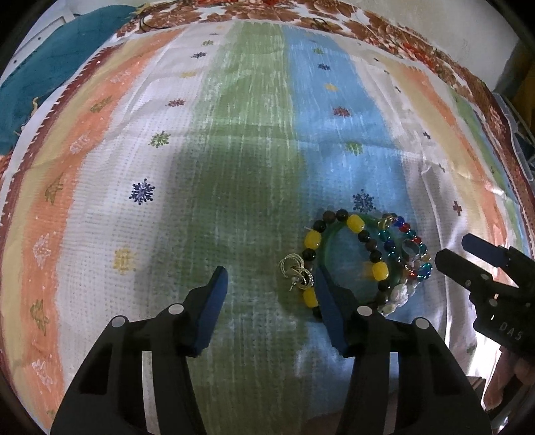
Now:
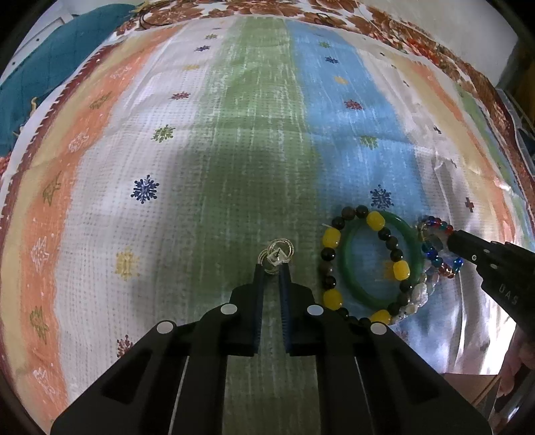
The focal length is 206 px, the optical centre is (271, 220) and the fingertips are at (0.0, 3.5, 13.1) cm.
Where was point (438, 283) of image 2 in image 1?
[420, 285]
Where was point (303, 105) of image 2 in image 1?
[292, 113]
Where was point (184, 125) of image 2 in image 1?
[179, 132]
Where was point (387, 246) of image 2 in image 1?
[367, 248]
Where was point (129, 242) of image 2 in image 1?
[127, 240]
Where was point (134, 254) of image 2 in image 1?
[131, 251]
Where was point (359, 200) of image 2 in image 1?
[341, 204]
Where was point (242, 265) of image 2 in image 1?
[229, 261]
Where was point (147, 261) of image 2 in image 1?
[143, 257]
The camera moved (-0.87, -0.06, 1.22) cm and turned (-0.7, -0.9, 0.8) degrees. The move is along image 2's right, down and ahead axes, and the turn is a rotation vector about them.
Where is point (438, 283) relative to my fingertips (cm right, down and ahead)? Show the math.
Same point in image 1: (420, 285)
Lens distortion: too large to triangulate
Estimated depth ≈ 12.9 cm
Right of the camera ≈ 14.6 cm
Down from the camera ≈ 5.5 cm
Offset = (right, down, depth) - fingertips = (14.6, 5.5, 12.9) - (0.0, 3.5, 13.1) = (14.6, 2.0, -0.2) cm
Between the fingers? no
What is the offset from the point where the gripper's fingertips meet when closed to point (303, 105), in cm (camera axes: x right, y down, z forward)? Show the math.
Same point in image 1: (292, 113)
Lens distortion: too large to triangulate
Estimated depth ≈ 18.1 cm
Right of the camera ≈ 3.2 cm
Down from the camera ≈ -11.6 cm
Offset = (right, down, depth) - fingertips = (3.2, -11.6, 18.1) - (0.0, 3.5, 13.1) = (3.2, -15.1, 5.0) cm
Between the fingers? no
